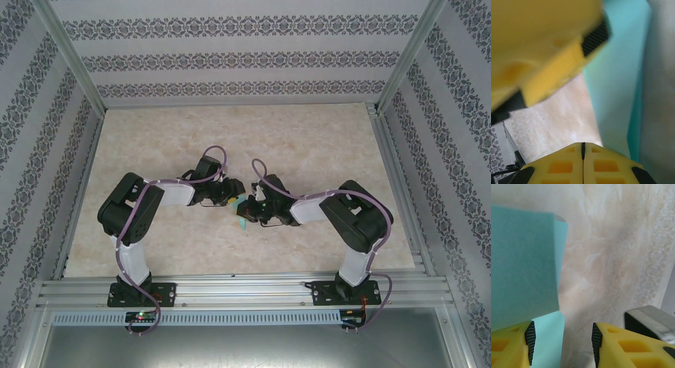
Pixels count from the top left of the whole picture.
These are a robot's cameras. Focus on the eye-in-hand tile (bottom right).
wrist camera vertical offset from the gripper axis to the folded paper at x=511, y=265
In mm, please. up 41
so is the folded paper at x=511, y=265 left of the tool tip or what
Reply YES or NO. YES
